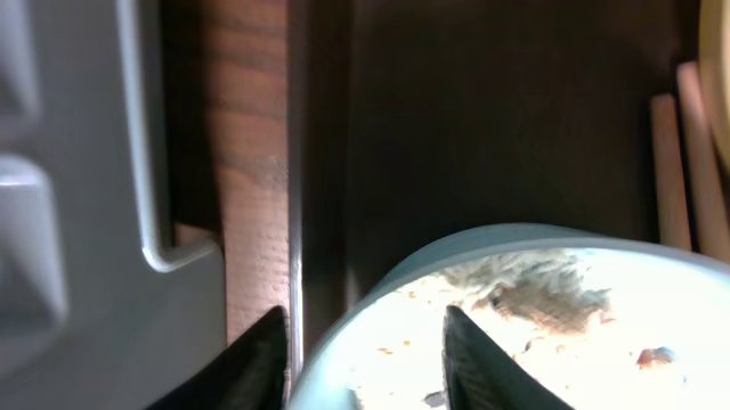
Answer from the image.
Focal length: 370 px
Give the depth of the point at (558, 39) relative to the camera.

~3.9 inches

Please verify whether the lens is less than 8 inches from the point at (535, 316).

yes

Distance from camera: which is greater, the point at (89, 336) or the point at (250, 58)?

the point at (250, 58)

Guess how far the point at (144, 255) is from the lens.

~3.7 inches

